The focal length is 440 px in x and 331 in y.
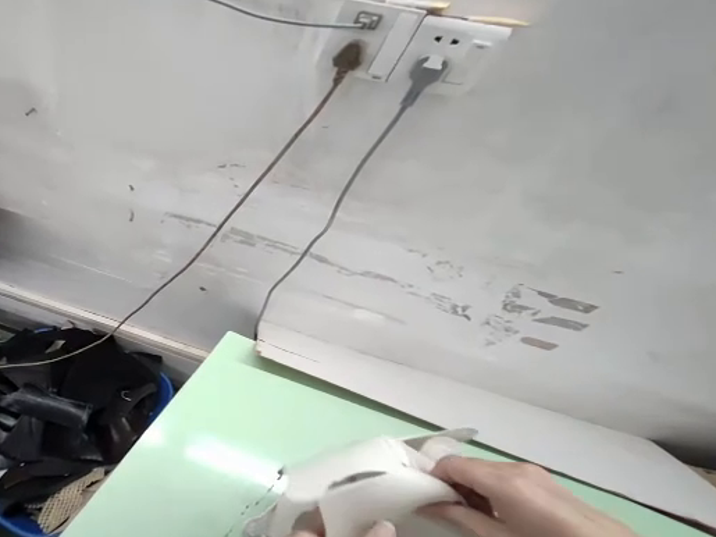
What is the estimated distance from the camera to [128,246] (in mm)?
856

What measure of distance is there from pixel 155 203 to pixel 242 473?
608 mm

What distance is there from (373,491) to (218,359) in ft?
1.391

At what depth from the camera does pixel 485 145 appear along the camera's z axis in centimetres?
66.2

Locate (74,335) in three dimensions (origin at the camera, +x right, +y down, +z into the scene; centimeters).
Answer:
(-85.8, 29.4, 117.4)

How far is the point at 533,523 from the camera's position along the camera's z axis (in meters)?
0.328

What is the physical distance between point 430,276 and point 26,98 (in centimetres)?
80.4

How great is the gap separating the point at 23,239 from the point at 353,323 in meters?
0.840

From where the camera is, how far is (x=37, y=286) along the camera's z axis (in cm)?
101.8

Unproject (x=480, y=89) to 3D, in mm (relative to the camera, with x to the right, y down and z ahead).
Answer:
(122, -267, 586)

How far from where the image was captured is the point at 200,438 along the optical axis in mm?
581

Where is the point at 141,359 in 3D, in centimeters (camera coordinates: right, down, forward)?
(-62.5, 37.9, 120.2)

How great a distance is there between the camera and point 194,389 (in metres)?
0.639

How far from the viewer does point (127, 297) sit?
3.263 feet

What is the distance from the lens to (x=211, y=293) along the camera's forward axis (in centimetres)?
95.5

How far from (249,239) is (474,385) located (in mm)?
657

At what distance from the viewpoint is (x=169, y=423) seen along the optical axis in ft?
1.902
